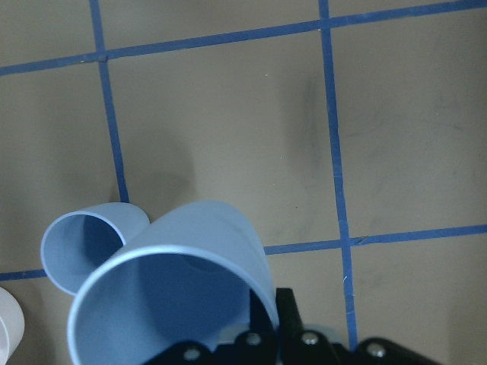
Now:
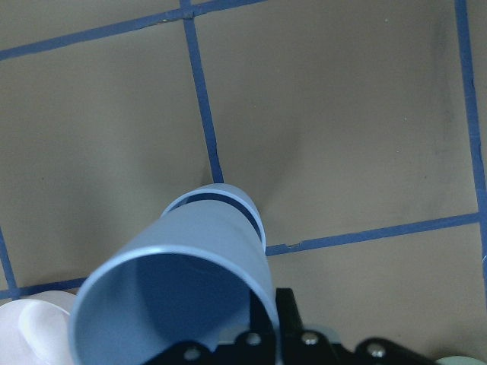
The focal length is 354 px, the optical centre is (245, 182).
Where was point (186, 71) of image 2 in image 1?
[100, 105]
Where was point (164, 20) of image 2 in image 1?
[82, 61]
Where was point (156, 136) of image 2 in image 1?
[73, 158]
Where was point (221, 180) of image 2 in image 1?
[127, 199]
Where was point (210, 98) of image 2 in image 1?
[119, 129]
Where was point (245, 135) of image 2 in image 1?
[147, 162]
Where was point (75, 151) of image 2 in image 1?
[5, 166]
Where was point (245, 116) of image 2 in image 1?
[148, 146]
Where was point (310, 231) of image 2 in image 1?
hidden
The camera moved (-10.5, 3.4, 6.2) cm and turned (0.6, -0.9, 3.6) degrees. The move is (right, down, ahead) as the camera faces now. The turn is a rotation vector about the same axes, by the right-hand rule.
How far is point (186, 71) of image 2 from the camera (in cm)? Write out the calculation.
Same point in image 1: (100, 105)
Lens distortion: small
With the camera's turn undone = (100, 105) rotated by (-0.6, 0.9, -3.6) degrees = (102, 118)
Disparity in x = 102 - 186 = -84 px
Pixels from centre = 102 - 245 = -143 px
Depth = (focal length · move right - pixels from centre · move ahead) / disparity = (354 · (-10.5) - (-143) · 6.2) / (-84) = (-3717 - (-886.6)) / (-84) = -2830.4 / (-84) = 33.7 cm
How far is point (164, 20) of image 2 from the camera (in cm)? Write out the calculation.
Same point in image 1: (82, 61)
Lens distortion: small
With the camera's turn undone = (82, 61) rotated by (-0.6, 0.9, -3.6) degrees = (82, 76)
Disparity in x = 82 - 164 = -82 px
Pixels from centre = 82 - 245 = -163 px
Depth = (focal length · move right - pixels from centre · move ahead) / disparity = (354 · (-10.5) - (-163) · 6.2) / (-82) = (-3717 - (-1010.6)) / (-82) = -2706.4 / (-82) = 33.0 cm
